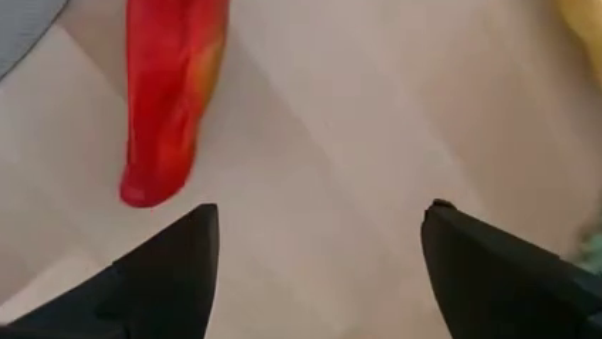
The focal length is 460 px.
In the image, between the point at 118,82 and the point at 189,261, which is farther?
the point at 118,82

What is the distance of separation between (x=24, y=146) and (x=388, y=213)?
5.98 inches

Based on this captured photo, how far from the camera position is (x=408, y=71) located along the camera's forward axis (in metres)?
0.195

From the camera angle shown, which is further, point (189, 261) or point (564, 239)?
point (564, 239)

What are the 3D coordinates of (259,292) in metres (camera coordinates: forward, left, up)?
(0.205, 0.019, -0.054)

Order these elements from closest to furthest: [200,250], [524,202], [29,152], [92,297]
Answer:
[92,297] → [200,250] → [29,152] → [524,202]

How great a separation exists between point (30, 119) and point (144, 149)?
0.166 ft

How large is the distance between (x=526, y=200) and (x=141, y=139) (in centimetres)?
18.4

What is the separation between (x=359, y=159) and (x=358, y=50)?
46mm

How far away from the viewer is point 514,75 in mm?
210

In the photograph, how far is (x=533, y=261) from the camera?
0.076 metres

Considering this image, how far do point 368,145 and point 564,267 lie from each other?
12.8 centimetres

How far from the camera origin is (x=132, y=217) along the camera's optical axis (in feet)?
0.609

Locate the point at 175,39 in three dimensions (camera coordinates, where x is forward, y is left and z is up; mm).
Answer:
(138, 39, 40)

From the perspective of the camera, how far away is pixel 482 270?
0.083m

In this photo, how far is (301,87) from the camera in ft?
0.605

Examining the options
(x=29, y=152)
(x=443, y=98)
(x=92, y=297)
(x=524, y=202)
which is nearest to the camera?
(x=92, y=297)

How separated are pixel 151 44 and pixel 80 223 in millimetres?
86

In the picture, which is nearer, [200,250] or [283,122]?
[200,250]

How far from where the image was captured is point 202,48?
0.465ft

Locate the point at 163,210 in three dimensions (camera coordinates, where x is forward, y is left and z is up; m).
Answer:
(0.187, 0.056, -0.017)

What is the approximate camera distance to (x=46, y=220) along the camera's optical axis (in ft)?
0.580

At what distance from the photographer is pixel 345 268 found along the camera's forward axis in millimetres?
212
